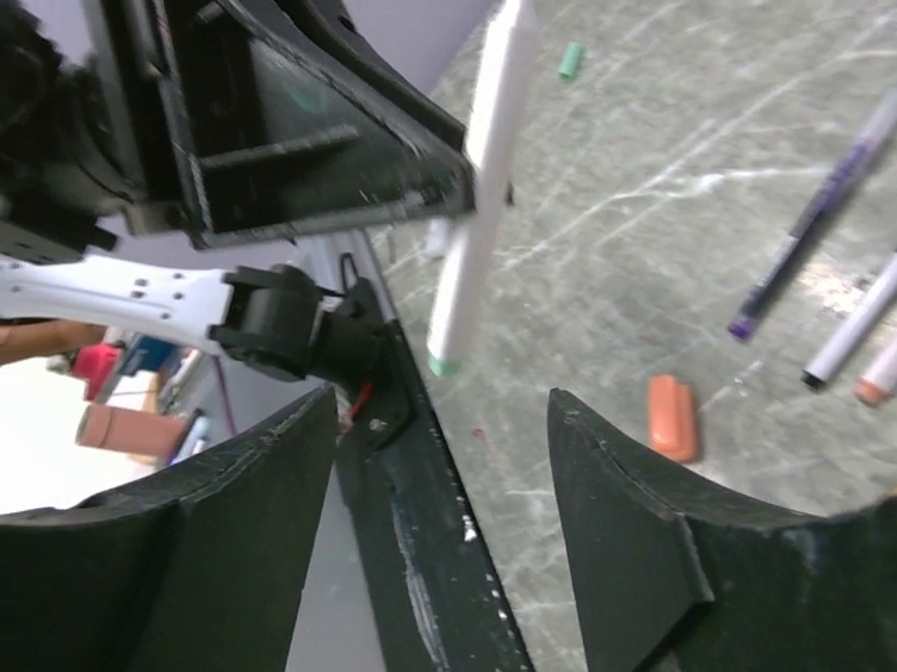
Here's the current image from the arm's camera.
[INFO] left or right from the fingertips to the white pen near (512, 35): right
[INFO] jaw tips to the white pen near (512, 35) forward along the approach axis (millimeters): 45
